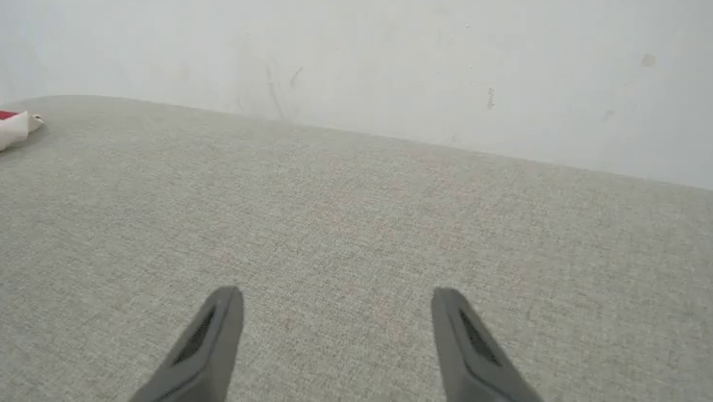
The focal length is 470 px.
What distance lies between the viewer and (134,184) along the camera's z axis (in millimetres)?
287

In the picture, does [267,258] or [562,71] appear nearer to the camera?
[267,258]

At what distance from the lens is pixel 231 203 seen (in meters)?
0.259

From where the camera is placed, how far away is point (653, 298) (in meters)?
0.181

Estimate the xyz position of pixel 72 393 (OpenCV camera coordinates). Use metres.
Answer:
(-0.096, 0.064, 0.147)

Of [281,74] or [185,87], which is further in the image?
[185,87]

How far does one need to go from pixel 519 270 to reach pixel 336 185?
12.2 cm

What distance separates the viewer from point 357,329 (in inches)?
6.64

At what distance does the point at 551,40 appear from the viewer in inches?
17.75

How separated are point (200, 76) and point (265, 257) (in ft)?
1.726

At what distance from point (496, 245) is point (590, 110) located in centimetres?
30.1

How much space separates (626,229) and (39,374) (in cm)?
26.0

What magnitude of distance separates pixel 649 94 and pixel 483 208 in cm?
27.1

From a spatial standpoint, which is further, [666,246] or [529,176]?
[529,176]

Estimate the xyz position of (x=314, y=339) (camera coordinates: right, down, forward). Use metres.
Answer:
(-0.015, 0.049, 0.165)

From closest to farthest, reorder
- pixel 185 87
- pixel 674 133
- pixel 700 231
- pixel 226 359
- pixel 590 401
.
pixel 226 359, pixel 590 401, pixel 700 231, pixel 674 133, pixel 185 87

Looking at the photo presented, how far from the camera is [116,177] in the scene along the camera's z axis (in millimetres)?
300

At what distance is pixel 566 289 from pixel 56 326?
20.2cm

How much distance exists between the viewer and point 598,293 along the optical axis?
0.605 ft

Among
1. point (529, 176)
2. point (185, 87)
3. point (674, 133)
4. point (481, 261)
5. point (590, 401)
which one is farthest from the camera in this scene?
point (185, 87)

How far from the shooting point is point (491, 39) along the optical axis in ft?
1.558

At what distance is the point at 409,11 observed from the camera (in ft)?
1.643

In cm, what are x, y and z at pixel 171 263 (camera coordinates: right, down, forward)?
(-8.3, 2.8, 20.8)
